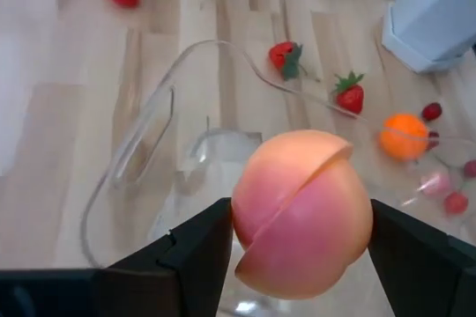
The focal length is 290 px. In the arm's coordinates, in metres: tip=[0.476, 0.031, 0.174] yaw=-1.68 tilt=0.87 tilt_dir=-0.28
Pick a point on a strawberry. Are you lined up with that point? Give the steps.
Strawberry: pixel (349, 91)
Spot straight below the gripper: (298, 210)
Error right in the image ≈ 0.105 m
Error up in the image ≈ 0.192 m
Image right, in the arm's axes = (cos(yaw), sin(yaw)) = (cos(-1.68), sin(-1.68)) = (-0.109, -0.994)
Image up, in the arm's axes = (-sin(yaw), cos(yaw)) = (0.994, -0.109)
Move = error right × image right + error up × image up = 0.105 × (-0.109, -0.994) + 0.192 × (0.994, -0.109) = (0.179, -0.125) m
Goal = tip + move = (0.476, 0.031) + (0.179, -0.125) = (0.655, -0.094) m
Length of the move = √(0.179² + (-0.125)²) = 0.218 m
Lined up (within 0.02 m)? 0.218 ≥ 0.02, so no
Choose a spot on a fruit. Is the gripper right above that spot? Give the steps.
Fruit: pixel (404, 142)
Spot straight below the gripper: (298, 210)
Error right in the image ≈ 0.162 m
Error up in the image ≈ 0.130 m
Image right, in the arm's axes = (cos(yaw), sin(yaw)) = (cos(-1.68), sin(-1.68)) = (-0.109, -0.994)
Image up, in the arm's axes = (-sin(yaw), cos(yaw)) = (0.994, -0.109)
Move = error right × image right + error up × image up = 0.162 × (-0.109, -0.994) + 0.130 × (0.994, -0.109) = (0.112, -0.175) m
Goal = tip + move = (0.476, 0.031) + (0.112, -0.175) = (0.588, -0.144) m
Length of the move = √(0.112² + (-0.175)²) = 0.208 m
Lined up (within 0.02 m)? 0.208 ≥ 0.02, so no
